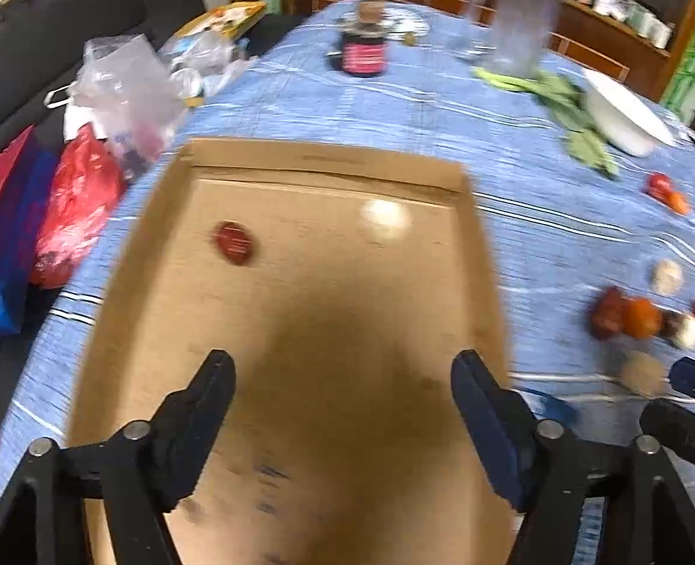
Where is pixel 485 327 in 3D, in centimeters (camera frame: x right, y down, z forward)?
(7.7, 2.6, 19.4)

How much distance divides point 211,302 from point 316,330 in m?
0.064

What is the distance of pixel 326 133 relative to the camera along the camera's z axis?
285 millimetres

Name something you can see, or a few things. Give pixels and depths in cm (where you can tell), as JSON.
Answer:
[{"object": "shallow cardboard tray", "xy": [323, 168], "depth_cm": 24.0}, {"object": "white bowl", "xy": [628, 120], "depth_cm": 29.1}, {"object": "dark jar", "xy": [364, 49], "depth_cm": 32.9}, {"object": "clear pitcher", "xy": [521, 25]}, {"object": "dark red fruit", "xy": [235, 243], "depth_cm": 20.3}]

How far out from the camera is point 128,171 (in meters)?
0.588

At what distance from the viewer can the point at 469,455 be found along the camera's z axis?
17.2 cm

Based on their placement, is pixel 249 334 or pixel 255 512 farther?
pixel 249 334

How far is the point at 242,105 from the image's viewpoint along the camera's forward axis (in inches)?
11.92

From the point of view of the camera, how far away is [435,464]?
0.168 meters

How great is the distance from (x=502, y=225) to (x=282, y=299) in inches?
6.82

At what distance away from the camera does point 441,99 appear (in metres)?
0.345

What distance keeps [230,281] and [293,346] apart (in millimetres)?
56

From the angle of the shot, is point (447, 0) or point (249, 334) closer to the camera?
point (249, 334)

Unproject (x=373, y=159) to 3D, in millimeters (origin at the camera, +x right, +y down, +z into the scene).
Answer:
(18, -82, 233)

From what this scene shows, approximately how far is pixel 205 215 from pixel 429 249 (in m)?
0.155

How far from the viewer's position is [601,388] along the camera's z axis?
7.67 inches

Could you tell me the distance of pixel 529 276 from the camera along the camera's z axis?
23.7 centimetres
